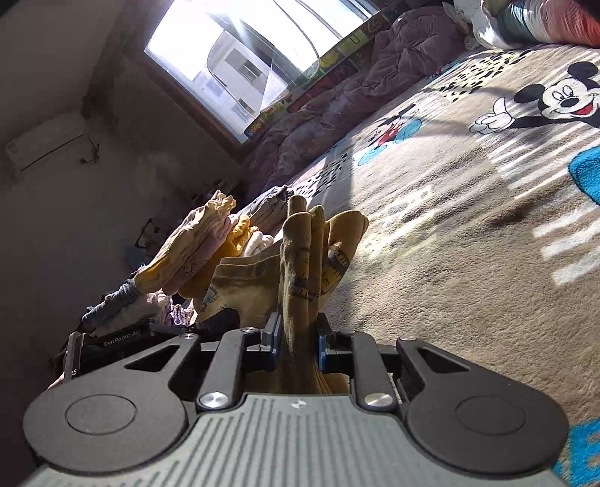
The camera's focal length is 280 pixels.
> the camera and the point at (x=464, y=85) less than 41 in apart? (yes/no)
Yes
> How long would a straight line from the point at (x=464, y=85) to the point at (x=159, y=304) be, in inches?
They're about 34.8 in apart.
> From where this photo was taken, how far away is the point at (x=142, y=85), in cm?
It's roughly 174.8 cm from the lens.
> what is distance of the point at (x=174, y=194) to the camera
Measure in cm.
Somewhere near 224.4 cm.
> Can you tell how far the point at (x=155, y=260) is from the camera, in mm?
About 566 mm.
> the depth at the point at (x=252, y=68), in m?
That's 1.556 m.
